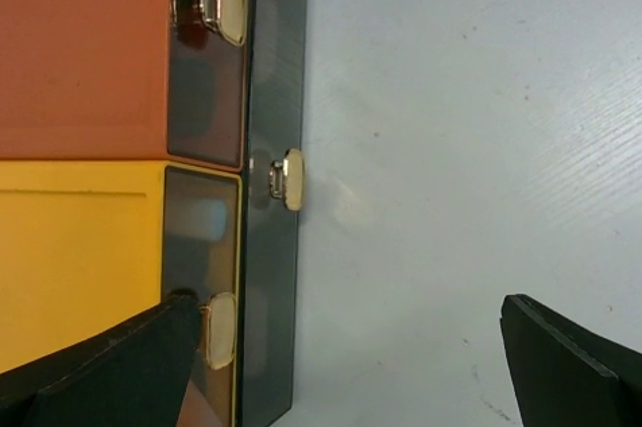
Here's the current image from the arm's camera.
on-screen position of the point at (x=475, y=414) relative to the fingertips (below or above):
below
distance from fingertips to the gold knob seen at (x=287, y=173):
19.3 centimeters
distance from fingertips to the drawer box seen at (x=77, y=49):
19.8 centimeters
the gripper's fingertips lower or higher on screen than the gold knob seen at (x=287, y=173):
lower
